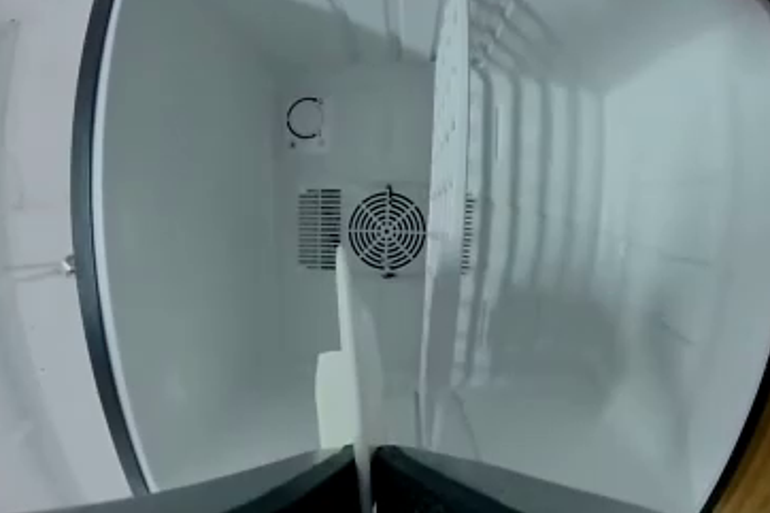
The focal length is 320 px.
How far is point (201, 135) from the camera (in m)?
0.235
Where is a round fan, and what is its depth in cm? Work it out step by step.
Location: (383, 230)
Edges: (360, 204), (414, 258)
Size in pixels = √((414 - 360)² + (258 - 204)²) = 76 px
Real size ≈ 8.7 cm
Distance = focal length · real size / size in pixels = 320 · 8.7 / 76 = 36.6 cm
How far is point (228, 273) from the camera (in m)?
0.290
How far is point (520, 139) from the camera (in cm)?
34.7
